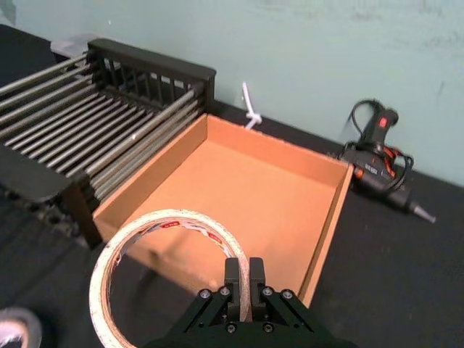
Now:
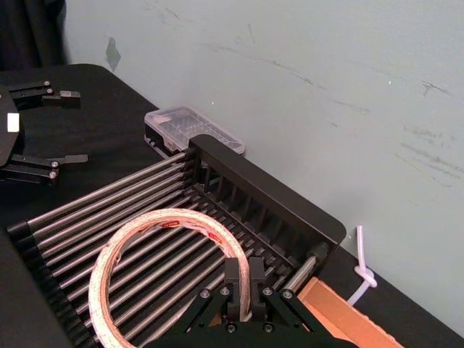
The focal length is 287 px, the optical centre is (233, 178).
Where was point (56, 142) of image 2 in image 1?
out of view
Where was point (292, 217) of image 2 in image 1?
[175, 72]
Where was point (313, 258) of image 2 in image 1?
[191, 91]
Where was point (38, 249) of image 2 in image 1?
out of view
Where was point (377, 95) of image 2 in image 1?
out of view
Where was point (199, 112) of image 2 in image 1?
[101, 35]
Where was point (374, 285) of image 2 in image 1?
[260, 121]
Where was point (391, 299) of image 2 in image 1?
[274, 128]
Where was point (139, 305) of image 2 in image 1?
[71, 160]
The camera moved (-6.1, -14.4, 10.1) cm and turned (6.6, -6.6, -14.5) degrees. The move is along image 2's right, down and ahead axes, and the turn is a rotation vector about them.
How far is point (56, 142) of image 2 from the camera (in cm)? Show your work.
Match in image 1: out of view, so can't triangulate
Estimated depth ≈ 45.2 cm
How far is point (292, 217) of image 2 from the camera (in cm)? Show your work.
Match in image 1: (175, 72)
Lens distortion: small
Without the rotation = (175, 72) rotated by (-6.6, 6.6, 14.5) degrees = (233, 102)
Parallax in y = 102 - 217 = -115 px
Pixels from centre = 102 - 178 = -76 px
Depth = (focal length * move down - pixels from centre * move ahead) / parallax = (287 * (-14.4) - (-76) * 10.1) / (-115) = (-4132.8 - (-767.6)) / (-115) = -3365.2 / (-115) = 29.3 cm
